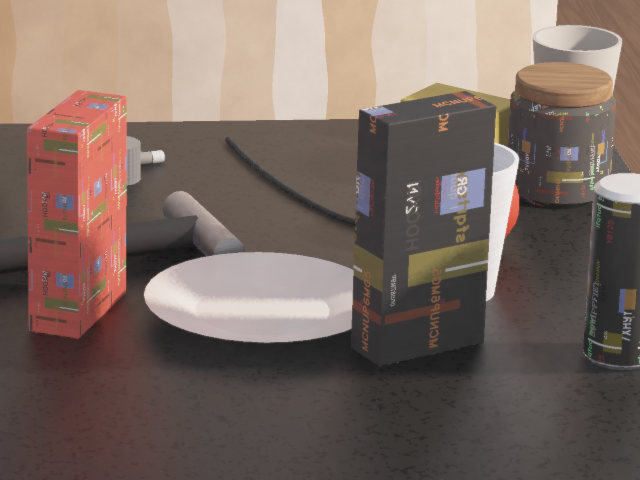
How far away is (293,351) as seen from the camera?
209.8 centimetres

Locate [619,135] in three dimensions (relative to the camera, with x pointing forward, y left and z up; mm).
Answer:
(4688, -484, 169)

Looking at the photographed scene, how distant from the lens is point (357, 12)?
110.22 inches

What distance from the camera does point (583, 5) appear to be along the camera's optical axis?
537.4cm

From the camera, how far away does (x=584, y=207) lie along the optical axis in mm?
2393

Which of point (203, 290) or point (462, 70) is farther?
point (462, 70)

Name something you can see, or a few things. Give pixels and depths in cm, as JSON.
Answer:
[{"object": "box", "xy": [422, 226], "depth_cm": 205.5}]

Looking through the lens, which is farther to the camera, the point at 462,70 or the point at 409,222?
the point at 462,70

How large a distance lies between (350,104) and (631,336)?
0.81 meters

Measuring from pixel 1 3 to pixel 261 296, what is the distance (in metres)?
0.68

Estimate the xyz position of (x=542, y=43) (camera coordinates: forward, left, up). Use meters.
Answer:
(2.454, -0.188, 0.166)

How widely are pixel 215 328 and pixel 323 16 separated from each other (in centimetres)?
74.2

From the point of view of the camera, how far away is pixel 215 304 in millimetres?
2166

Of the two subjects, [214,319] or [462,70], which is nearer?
[214,319]

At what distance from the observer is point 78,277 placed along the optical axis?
2.09 metres

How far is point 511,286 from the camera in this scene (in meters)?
2.23

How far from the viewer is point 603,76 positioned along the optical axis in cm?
239.1

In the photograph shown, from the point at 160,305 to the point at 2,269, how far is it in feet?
0.49
